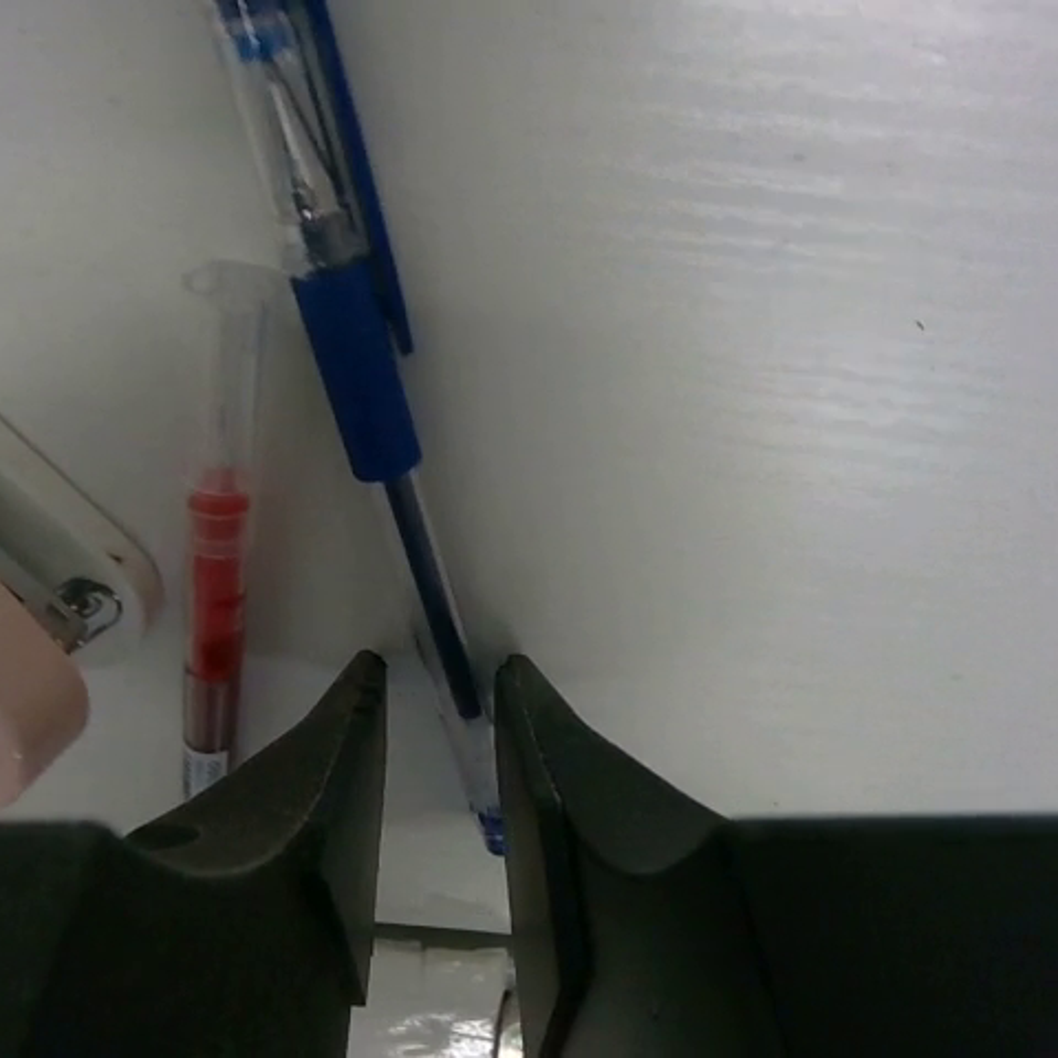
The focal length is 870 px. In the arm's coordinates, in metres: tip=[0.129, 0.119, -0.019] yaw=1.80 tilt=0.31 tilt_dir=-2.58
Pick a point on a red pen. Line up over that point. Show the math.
Red pen: at (243, 287)
Spot straight below the gripper: (440, 671)
Offset right in the picture ≈ -0.024 m
Offset up in the picture ≈ 0.066 m
Picture right, in the arm's axes = (cos(yaw), sin(yaw)) = (cos(1.80), sin(1.80)) = (-0.227, 0.974)
Picture up, in the arm's axes = (-sin(yaw), cos(yaw)) = (-0.974, -0.227)
Move = offset right × picture right + offset up × picture up = -0.024 × (-0.227, 0.974) + 0.066 × (-0.974, -0.227) = (-0.059, -0.038) m
Target = tip + move = (0.129, 0.119) + (-0.059, -0.038) = (0.070, 0.081) m
Length of the move = √((-0.059)² + (-0.038)²) = 0.070 m
Lined up before moving (within 0.02 m)? 0.070 ≥ 0.02, so no
